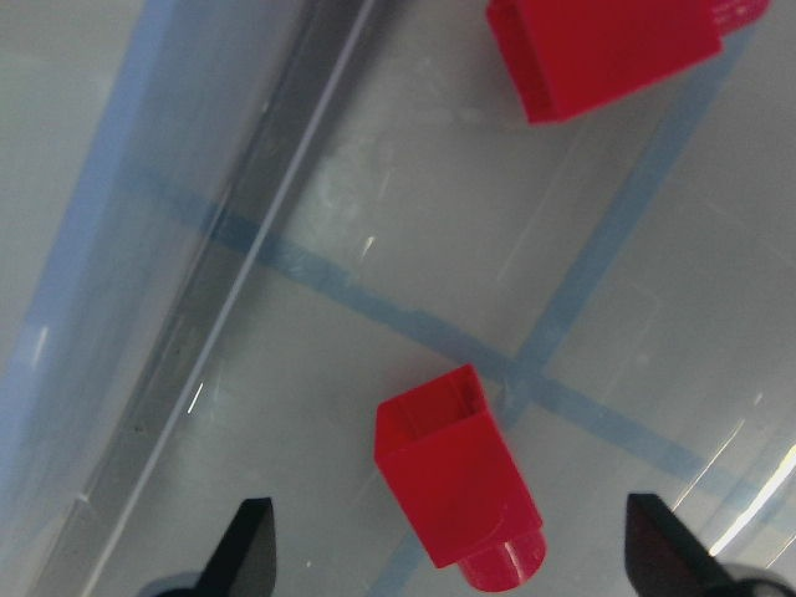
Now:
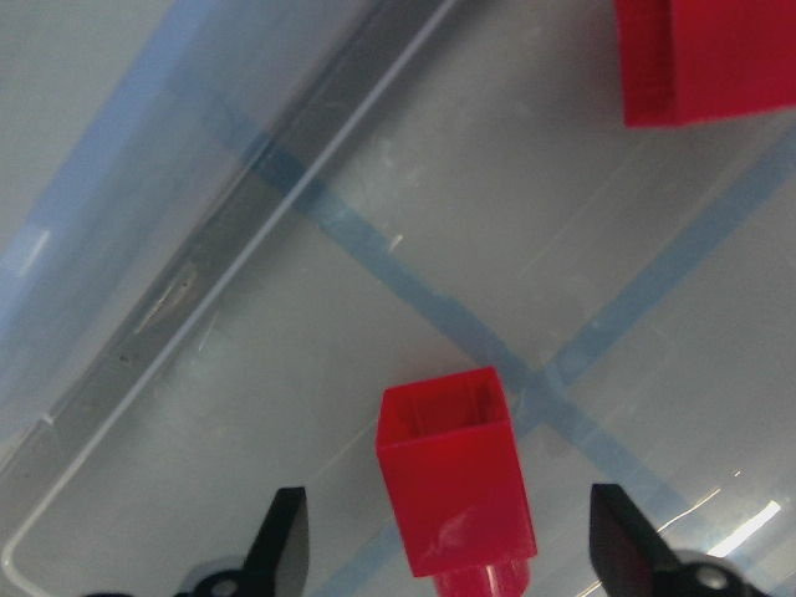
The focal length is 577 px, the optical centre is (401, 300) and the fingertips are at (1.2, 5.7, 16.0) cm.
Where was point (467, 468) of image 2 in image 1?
[459, 460]
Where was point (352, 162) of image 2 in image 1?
[298, 211]
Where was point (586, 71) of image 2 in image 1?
[484, 84]
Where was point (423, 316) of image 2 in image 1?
[397, 332]
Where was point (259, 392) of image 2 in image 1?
[266, 432]
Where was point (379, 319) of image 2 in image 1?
[358, 343]
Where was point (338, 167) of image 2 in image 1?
[287, 218]
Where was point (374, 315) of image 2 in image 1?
[353, 340]
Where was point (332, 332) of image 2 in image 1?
[319, 364]
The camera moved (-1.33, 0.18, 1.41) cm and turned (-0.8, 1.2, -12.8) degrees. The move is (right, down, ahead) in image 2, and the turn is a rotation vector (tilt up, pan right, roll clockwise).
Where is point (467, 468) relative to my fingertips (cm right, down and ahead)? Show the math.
Match in image 1: (459, 460)
Lens distortion: small
Without the rotation = (459, 460) rotated by (0.8, -1.2, 12.8) degrees = (411, 459)
Parallax in x = 411 - 467 = -56 px
Pixels from centre = 411 - 401 = 10 px
Depth = (focal length * move right - pixels from centre * move ahead) / parallax = (577 * (-1.33) - 10 * 1.41) / (-56) = (-767.41 - 14.1) / (-56) = -781.51 / (-56) = 14.0 cm
Right of the camera = (x - centre x) * depth / focal length = (467 - 401) * 14.0 / 577 = 1.6 cm
Down from the camera = (y - centre y) * depth / focal length = (468 - 300) * 14.0 / 577 = 4.1 cm
From the fingertips = (right, down, depth) - fingertips = (1.6, 4.1, 14.0) - (1.2, 5.7, 16.0) = (0.4, -1.6, -2.0) cm
Would the fingertips close on that exact spot? no
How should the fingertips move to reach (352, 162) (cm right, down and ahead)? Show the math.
Match in image 1: (298, 211)
Lens distortion: small
Without the rotation = (298, 211) rotated by (0.8, -1.2, 12.8) degrees = (309, 180)
Parallax in x = 309 - 352 = -43 px
Pixels from centre = 309 - 401 = -92 px
Depth = (focal length * move right - pixels from centre * move ahead) / parallax = (577 * (-1.33) - (-92) * 1.41) / (-43) = (-767.41 - (-129.72)) / (-43) = -637.69 / (-43) = 14.8 cm
Right of the camera = (x - centre x) * depth / focal length = (352 - 401) * 14.8 / 577 = -1.3 cm
Down from the camera = (y - centre y) * depth / focal length = (162 - 300) * 14.8 / 577 = -3.5 cm
From the fingertips = (right, down, depth) - fingertips = (-1.3, -3.5, 14.8) - (1.2, 5.7, 16.0) = (-2.5, -9.2, -1.2) cm
Would the fingertips close on that exact spot? no
